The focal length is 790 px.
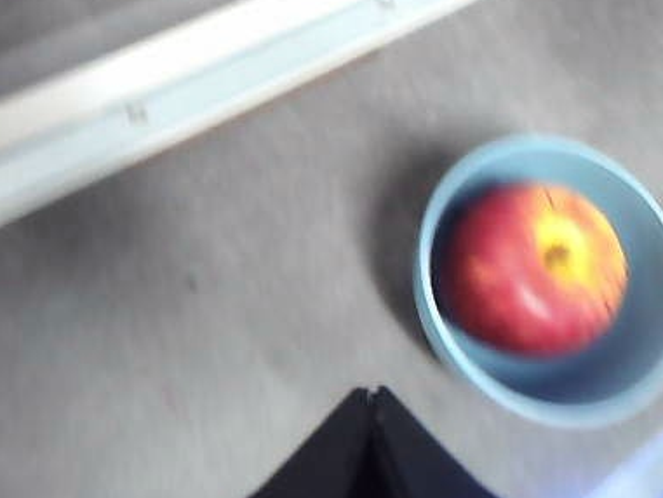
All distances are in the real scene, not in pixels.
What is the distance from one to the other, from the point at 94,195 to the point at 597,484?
0.260m

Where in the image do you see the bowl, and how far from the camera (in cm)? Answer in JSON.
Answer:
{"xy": [583, 376], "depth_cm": 33.6}

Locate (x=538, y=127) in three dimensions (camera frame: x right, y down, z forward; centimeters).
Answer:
(10.7, -6.3, 40.4)

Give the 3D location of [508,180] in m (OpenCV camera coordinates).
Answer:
(0.078, -0.030, 0.342)

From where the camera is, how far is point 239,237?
35.1 centimetres

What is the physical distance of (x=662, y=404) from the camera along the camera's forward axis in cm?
37.7

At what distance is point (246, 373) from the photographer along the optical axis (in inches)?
13.21

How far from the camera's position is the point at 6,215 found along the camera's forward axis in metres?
0.292

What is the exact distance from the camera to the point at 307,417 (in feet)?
1.105

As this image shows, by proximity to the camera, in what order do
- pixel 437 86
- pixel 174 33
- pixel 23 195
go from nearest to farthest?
pixel 23 195, pixel 174 33, pixel 437 86

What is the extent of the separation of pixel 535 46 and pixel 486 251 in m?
0.156

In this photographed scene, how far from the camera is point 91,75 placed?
320mm

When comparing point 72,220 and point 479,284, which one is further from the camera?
point 72,220

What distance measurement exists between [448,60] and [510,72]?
3.5 centimetres

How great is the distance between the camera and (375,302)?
358mm

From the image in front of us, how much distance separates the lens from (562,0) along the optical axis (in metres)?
0.429

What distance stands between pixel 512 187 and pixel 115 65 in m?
0.170

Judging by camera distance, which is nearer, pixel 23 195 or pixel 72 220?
pixel 23 195
